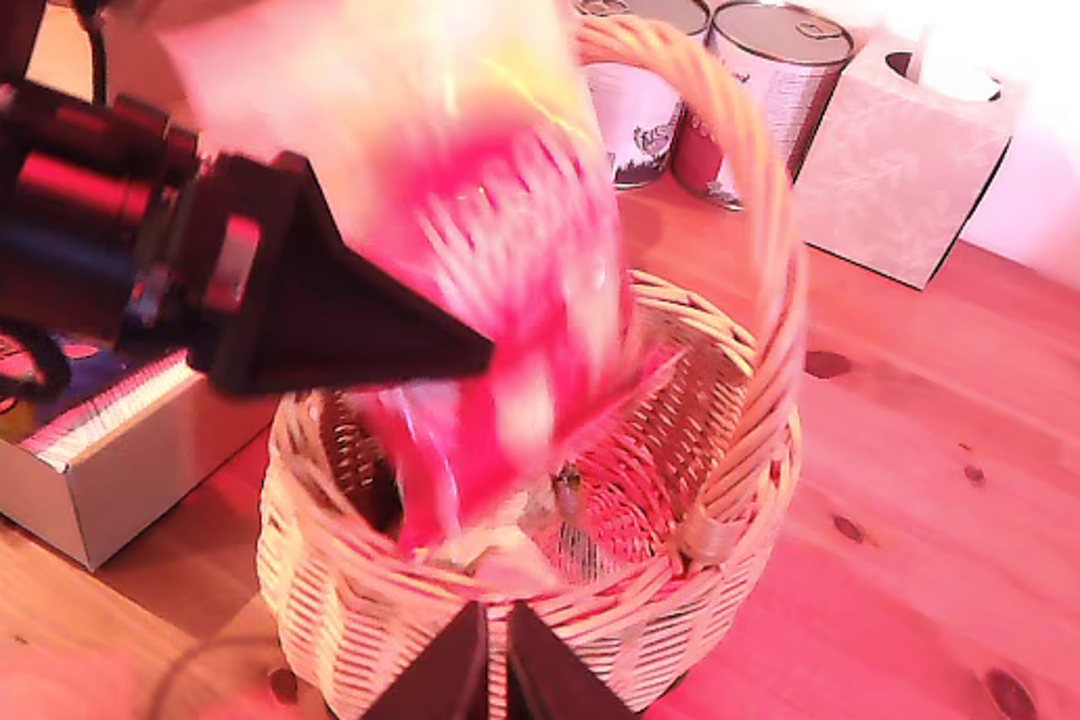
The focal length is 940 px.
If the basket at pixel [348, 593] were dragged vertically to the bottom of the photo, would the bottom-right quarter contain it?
no
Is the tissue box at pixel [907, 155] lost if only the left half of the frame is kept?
yes
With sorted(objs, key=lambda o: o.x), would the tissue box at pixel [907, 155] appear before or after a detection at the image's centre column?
after
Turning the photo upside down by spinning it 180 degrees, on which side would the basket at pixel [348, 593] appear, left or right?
right
